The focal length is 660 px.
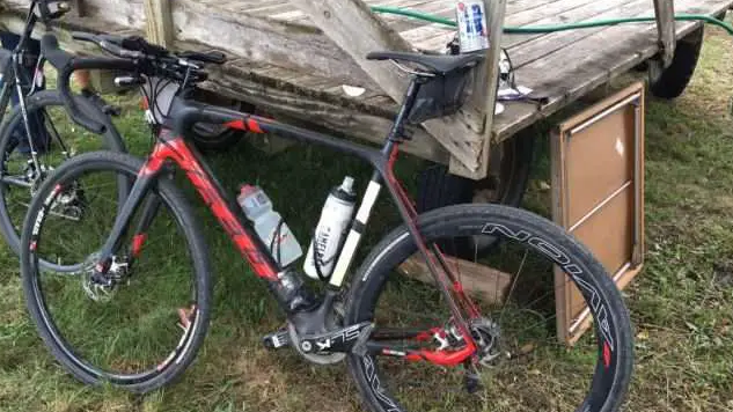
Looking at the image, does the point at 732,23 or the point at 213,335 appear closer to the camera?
the point at 213,335

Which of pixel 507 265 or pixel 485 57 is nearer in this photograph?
pixel 485 57

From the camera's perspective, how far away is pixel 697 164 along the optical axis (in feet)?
16.5

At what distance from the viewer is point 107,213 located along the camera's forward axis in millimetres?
3298

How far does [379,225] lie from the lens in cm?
386

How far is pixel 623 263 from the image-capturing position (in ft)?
11.5

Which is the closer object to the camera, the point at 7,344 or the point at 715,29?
the point at 7,344

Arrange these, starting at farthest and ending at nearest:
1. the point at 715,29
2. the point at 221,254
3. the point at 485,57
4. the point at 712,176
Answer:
the point at 715,29
the point at 712,176
the point at 221,254
the point at 485,57

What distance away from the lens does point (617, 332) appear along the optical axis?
6.89ft

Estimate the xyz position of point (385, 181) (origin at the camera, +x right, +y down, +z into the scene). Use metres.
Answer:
(0.06, -0.09, 2.26)

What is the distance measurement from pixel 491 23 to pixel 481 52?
0.10 m

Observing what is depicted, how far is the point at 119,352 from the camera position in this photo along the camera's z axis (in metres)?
2.96

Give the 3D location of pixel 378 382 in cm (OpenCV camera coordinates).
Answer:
(4, 67, 251)

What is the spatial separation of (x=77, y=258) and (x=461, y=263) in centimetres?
197

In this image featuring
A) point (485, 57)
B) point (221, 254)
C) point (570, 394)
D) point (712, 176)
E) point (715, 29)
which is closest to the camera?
point (485, 57)

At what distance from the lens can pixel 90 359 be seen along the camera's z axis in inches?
115

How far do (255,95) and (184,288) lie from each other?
1072mm

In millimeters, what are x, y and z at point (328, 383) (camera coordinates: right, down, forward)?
(-165, 770, 2846)

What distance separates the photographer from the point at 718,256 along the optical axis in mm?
3804

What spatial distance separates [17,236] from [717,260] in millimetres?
3881

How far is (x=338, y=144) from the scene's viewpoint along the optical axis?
2.31 m

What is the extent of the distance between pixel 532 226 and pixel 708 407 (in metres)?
1.34

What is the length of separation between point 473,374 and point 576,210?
99 cm
